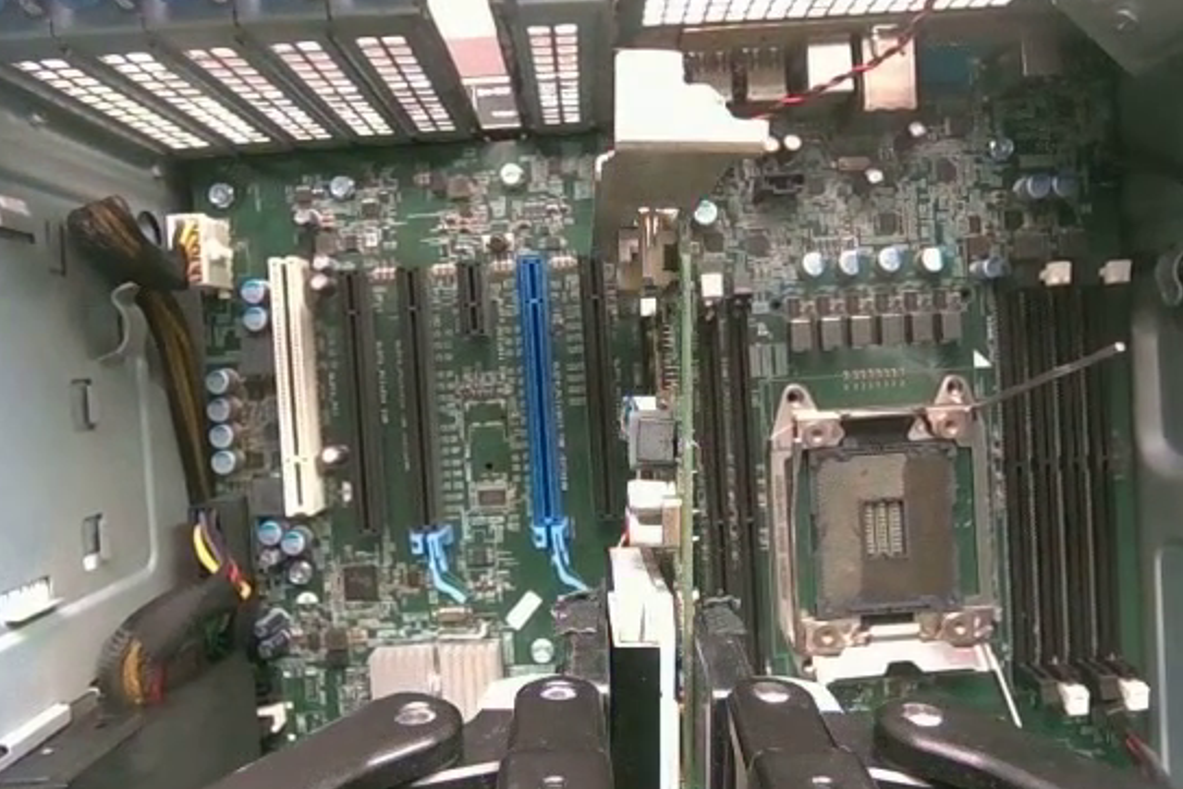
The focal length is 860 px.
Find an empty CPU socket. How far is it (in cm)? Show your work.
Location: (887, 522)
Edges: (877, 419), (881, 613)
Size in the image = √((881 − 877)² + (613 − 419)²) = 194 px
Physical size ≈ 6.7 cm
Distance from the camera = focal length × physical size / size in the image = 860 × 6.7 / 194 = 29.7 cm
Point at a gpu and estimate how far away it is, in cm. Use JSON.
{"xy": [645, 665], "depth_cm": 13.0}
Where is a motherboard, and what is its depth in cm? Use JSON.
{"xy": [473, 456], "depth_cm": 29.8}
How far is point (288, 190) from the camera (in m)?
0.296
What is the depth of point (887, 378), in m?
0.298
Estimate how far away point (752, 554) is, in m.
0.295
